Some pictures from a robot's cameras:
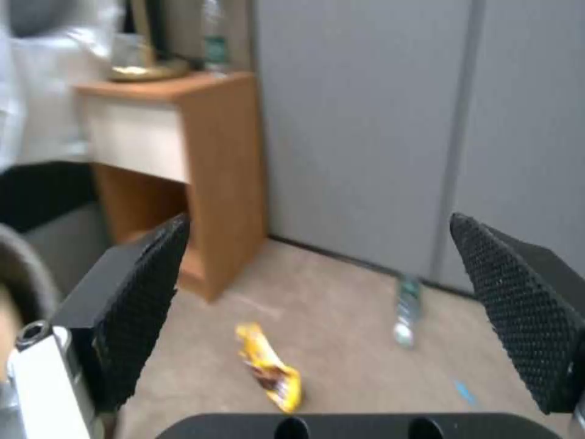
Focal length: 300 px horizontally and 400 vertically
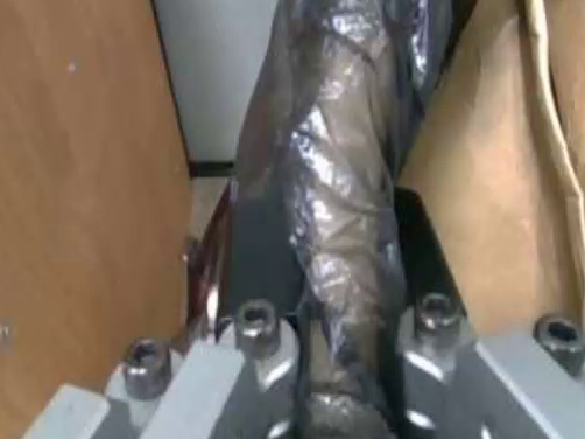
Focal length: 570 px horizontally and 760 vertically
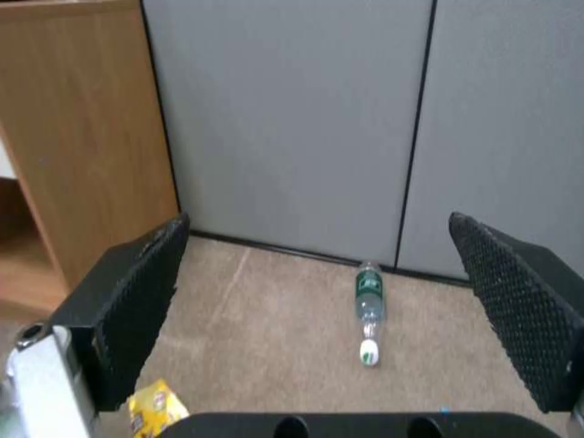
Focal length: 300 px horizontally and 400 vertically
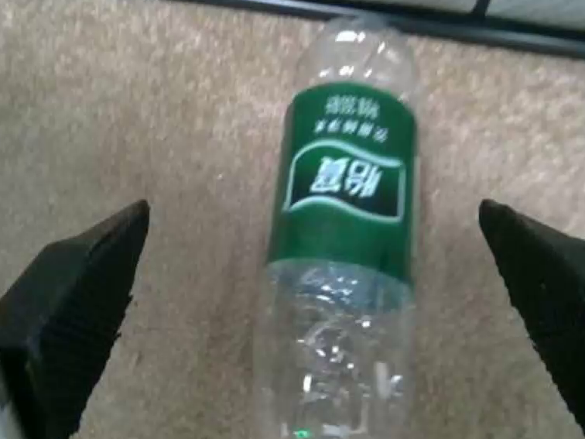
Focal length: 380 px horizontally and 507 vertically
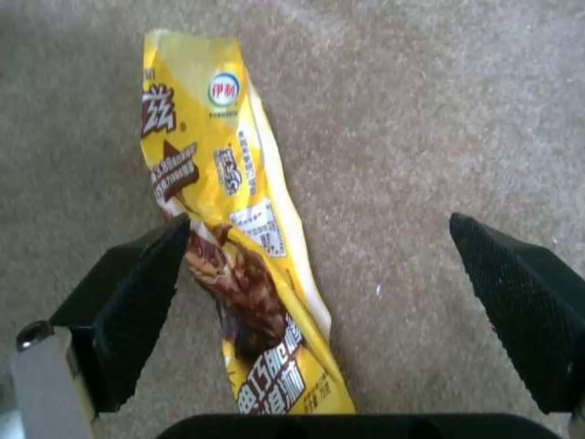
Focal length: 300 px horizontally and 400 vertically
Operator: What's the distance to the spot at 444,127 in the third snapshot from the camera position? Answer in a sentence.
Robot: From the lens, the spot at 444,127 in the third snapshot is about 535 millimeters away.
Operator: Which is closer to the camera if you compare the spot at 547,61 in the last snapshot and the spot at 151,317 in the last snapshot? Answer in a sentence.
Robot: Of the spot at 547,61 in the last snapshot and the spot at 151,317 in the last snapshot, nearest the camera position is the spot at 151,317 in the last snapshot.
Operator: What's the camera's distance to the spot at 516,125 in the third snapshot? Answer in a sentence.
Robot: The depth of the spot at 516,125 in the third snapshot is 500 millimeters.
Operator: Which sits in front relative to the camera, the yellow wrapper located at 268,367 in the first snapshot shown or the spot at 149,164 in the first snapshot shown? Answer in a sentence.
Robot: Between the yellow wrapper located at 268,367 in the first snapshot shown and the spot at 149,164 in the first snapshot shown, the lens is nearest to the yellow wrapper located at 268,367 in the first snapshot shown.
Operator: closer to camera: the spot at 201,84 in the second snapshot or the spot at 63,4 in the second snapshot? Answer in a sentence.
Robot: Between the spot at 201,84 in the second snapshot and the spot at 63,4 in the second snapshot, the one more in the foreground is the spot at 63,4 in the second snapshot.
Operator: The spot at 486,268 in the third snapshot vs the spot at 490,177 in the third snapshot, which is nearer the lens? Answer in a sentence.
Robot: Of the spot at 486,268 in the third snapshot and the spot at 490,177 in the third snapshot, nearest the camera position is the spot at 486,268 in the third snapshot.
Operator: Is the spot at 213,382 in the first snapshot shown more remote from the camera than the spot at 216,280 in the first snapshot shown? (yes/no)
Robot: no
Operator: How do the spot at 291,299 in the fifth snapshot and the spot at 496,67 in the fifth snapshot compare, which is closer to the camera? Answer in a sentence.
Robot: Checking the spot at 291,299 in the fifth snapshot against the spot at 496,67 in the fifth snapshot, the one with less depth is the spot at 291,299 in the fifth snapshot.
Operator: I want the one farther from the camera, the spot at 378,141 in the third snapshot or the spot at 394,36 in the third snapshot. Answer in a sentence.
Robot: Between the spot at 394,36 in the third snapshot and the spot at 378,141 in the third snapshot, the one that lies farther from the camera is the spot at 378,141 in the third snapshot.
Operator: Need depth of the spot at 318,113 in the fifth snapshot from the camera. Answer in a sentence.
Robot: The z-distance from the camera to the spot at 318,113 in the fifth snapshot is 207 millimeters.
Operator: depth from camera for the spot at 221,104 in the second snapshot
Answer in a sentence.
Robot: The spot at 221,104 in the second snapshot lies at roughly 543 millimeters from the camera.
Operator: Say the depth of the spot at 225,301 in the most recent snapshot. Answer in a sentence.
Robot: The estimated depth of the spot at 225,301 in the most recent snapshot from the camera is 152 millimeters.
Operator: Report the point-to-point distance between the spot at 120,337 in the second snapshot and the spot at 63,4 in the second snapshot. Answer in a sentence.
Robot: The distance from the spot at 120,337 in the second snapshot to the spot at 63,4 in the second snapshot is 183 millimeters.
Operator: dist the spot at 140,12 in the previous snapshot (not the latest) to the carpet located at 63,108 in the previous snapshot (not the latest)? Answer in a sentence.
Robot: The direct distance between the spot at 140,12 in the previous snapshot (not the latest) and the carpet located at 63,108 in the previous snapshot (not the latest) works out to 64 millimeters.
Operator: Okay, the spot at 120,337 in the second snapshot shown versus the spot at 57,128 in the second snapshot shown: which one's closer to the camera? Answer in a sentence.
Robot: Between the spot at 120,337 in the second snapshot shown and the spot at 57,128 in the second snapshot shown, the one closer to the camera is the spot at 57,128 in the second snapshot shown.
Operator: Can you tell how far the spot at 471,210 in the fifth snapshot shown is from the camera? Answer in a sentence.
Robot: The distance between the lens and the spot at 471,210 in the fifth snapshot shown is 184 millimeters.
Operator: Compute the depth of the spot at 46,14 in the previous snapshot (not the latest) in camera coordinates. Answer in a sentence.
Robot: From the look of it, the spot at 46,14 in the previous snapshot (not the latest) is 237 millimeters from the camera.
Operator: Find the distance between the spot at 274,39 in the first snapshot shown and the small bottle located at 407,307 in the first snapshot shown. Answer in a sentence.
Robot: A string stretched from the spot at 274,39 in the first snapshot shown to the small bottle located at 407,307 in the first snapshot shown would measure 654 millimeters.
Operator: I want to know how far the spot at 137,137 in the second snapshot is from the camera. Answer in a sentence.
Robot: The spot at 137,137 in the second snapshot lies at roughly 461 millimeters from the camera.
